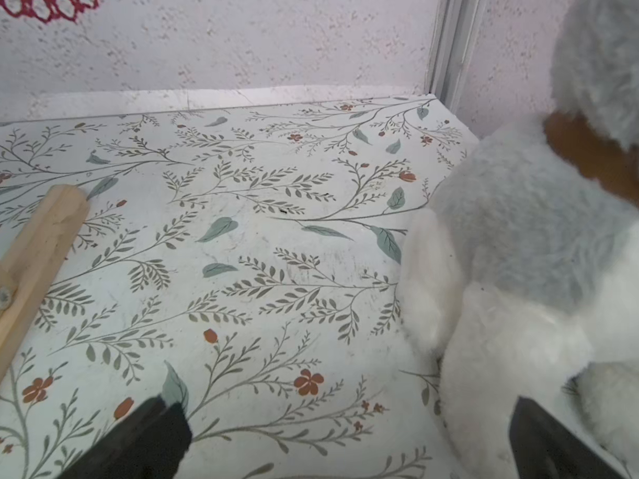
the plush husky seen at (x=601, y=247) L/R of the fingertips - Right
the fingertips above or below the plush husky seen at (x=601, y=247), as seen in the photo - Below
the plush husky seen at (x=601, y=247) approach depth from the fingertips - 35mm
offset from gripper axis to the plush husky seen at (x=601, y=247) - Right by 83mm, then up by 30mm
